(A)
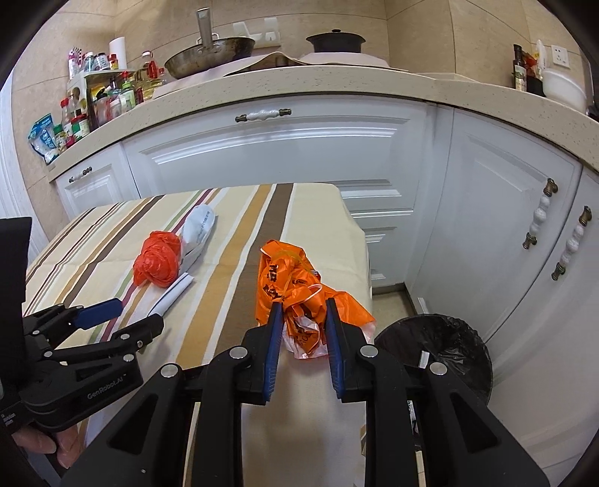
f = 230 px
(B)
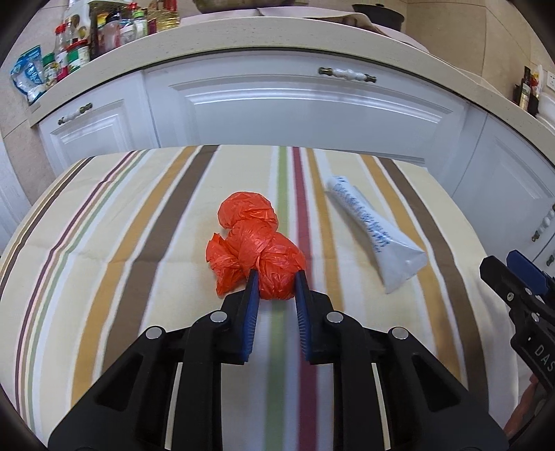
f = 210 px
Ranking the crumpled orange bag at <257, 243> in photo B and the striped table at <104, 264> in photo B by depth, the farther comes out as the striped table.
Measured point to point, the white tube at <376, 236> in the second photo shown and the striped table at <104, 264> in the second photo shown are 9.9 inches apart.
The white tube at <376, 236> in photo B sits 6.2 inches from the camera.
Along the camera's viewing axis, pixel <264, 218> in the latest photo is 5.5 inches out.
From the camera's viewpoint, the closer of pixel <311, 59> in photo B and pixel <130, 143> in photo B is pixel <311, 59> in photo B.
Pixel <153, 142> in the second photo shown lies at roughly 15.1 inches from the camera.
